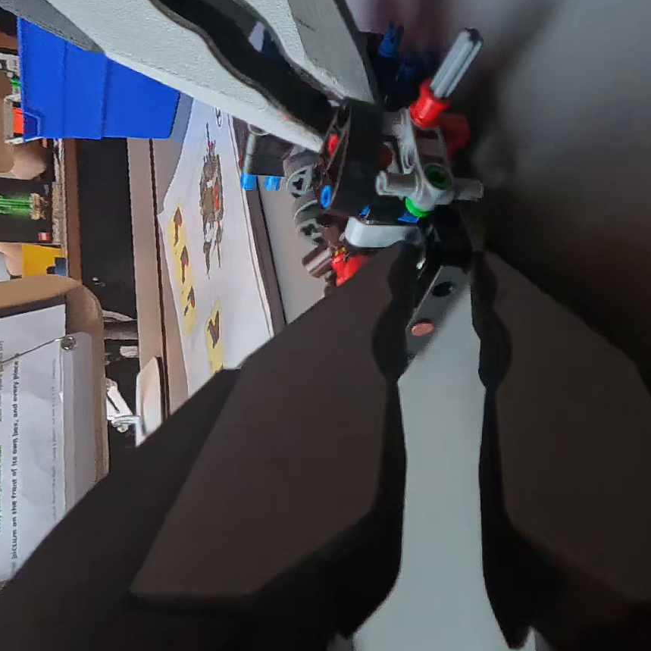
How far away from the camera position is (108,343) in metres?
2.725

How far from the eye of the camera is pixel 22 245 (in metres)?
2.085

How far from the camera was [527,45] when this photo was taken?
132 mm

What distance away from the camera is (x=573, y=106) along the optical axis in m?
0.120

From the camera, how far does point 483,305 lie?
116 millimetres

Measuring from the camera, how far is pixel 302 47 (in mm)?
144
